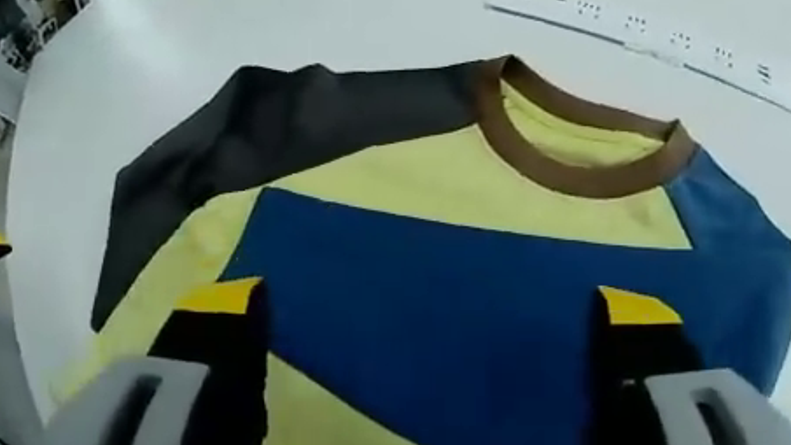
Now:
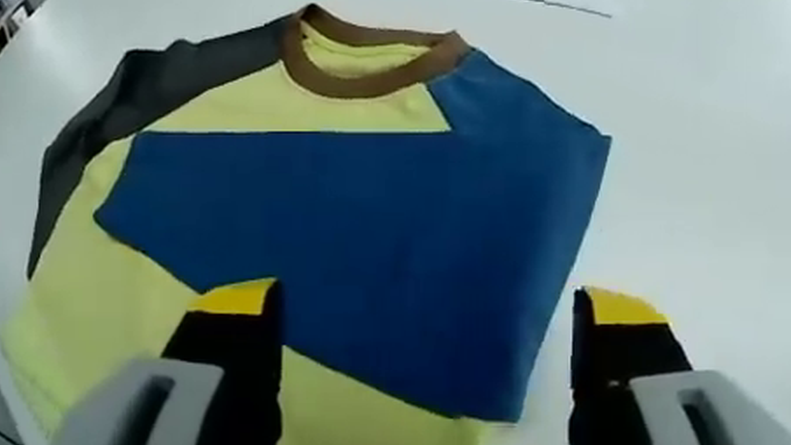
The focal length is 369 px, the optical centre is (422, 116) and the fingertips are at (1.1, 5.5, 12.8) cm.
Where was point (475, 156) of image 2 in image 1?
[714, 281]
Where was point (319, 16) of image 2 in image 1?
[522, 74]
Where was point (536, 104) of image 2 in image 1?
[756, 218]
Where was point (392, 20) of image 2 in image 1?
[601, 90]
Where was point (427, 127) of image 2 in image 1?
[668, 242]
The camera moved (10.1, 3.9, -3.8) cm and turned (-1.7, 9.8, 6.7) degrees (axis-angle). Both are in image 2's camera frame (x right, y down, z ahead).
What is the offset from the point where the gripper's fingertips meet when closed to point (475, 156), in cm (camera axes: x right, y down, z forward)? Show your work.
Match in image 1: (714, 281)
Lens distortion: too large to triangulate
Depth ≈ 19.0 cm
Right of the camera = (x - centre x) · depth / focal length = (475 - 422) · 19.0 / 369 = 2.7 cm
Down from the camera = (y - centre y) · depth / focal length = (156 - 116) · 19.0 / 369 = 2.1 cm
From the fingertips = (right, down, depth) - fingertips = (2.7, 2.1, 19.0) - (1.1, 5.5, 12.8) = (1.6, -3.4, 6.2) cm
Between the fingers? no
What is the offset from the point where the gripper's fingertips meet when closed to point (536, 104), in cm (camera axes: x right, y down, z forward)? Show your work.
Match in image 1: (756, 218)
Lens distortion: too large to triangulate
Depth ≈ 20.7 cm
Right of the camera ≈ 6.6 cm
Down from the camera ≈ -0.7 cm
From the fingertips = (right, down, depth) - fingertips = (6.6, -0.7, 20.7) - (1.1, 5.5, 12.8) = (5.5, -6.2, 7.9) cm
Between the fingers? no
